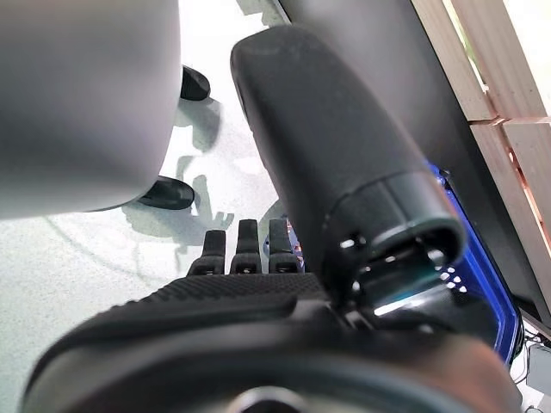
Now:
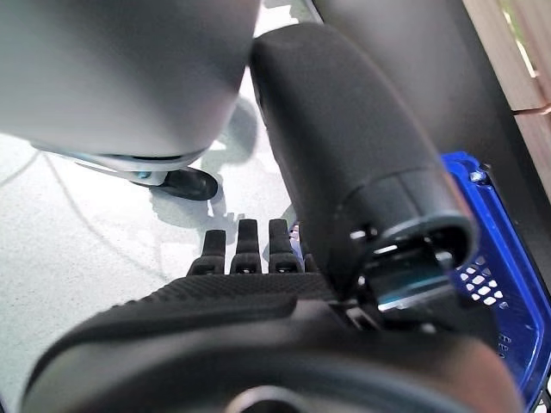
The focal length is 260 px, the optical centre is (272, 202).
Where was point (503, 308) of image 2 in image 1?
hidden
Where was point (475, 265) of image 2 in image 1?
hidden
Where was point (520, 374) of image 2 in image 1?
hidden
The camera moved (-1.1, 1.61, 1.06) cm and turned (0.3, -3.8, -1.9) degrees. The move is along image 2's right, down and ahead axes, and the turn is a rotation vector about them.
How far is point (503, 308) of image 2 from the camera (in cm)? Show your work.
Match in image 1: hidden, so can't triangulate
Depth ≈ 43.8 cm
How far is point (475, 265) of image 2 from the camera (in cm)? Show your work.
Match in image 1: hidden, so can't triangulate
Depth ≈ 43.9 cm
